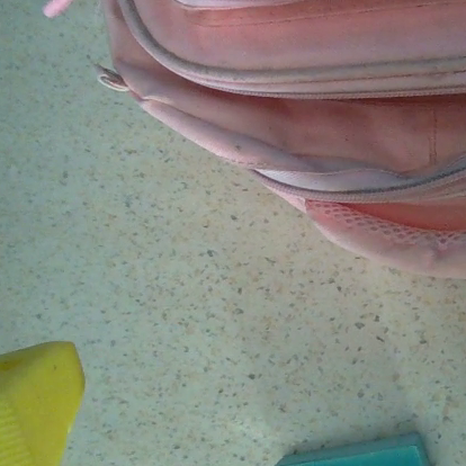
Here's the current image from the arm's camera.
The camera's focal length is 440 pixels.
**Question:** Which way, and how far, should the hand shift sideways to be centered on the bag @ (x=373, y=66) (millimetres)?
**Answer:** right: 24

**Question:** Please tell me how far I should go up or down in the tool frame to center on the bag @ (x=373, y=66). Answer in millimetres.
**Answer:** up: 48

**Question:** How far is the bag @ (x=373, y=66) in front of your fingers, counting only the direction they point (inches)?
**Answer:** 3.1

